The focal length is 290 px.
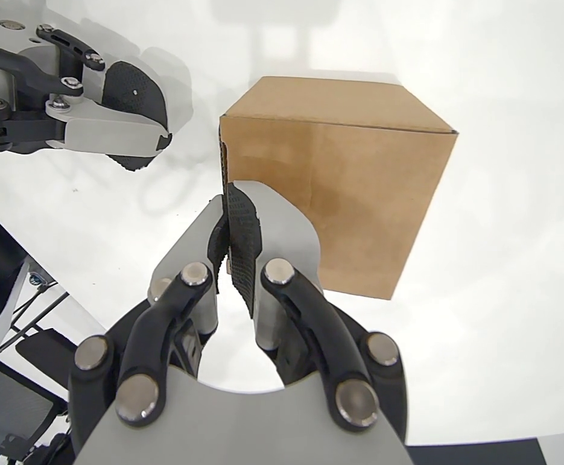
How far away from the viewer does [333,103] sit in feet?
0.398

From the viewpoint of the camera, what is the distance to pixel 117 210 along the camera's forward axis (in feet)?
0.799

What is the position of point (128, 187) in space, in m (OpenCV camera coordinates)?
(-0.130, -0.036, 0.227)

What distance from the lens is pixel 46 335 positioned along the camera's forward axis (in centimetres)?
101.8

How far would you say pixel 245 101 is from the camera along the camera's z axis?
119 millimetres

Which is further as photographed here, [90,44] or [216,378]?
[216,378]

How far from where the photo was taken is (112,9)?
0.482 feet

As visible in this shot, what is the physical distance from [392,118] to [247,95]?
0.064 m

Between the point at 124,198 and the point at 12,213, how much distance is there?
13.9 centimetres

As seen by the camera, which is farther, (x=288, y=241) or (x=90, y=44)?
(x=90, y=44)

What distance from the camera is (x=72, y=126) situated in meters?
0.117

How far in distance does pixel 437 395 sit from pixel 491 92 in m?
0.337

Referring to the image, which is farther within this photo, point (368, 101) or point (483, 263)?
point (483, 263)

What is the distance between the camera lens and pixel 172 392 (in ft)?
0.205

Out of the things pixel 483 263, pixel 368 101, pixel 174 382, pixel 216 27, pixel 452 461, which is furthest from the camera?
pixel 452 461

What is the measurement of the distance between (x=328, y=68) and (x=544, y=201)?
0.169m

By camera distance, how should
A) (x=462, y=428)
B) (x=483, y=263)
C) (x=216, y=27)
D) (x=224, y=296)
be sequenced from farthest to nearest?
1. (x=462, y=428)
2. (x=224, y=296)
3. (x=483, y=263)
4. (x=216, y=27)

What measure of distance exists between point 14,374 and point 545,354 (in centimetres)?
171.9

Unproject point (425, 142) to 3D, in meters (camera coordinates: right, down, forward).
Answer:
(0.049, -0.031, 0.102)

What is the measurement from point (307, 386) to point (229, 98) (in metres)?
0.166

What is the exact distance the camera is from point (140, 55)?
0.162 meters

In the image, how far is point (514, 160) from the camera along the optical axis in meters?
0.182

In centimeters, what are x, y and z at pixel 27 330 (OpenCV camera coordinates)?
(-101.3, 39.7, 106.2)
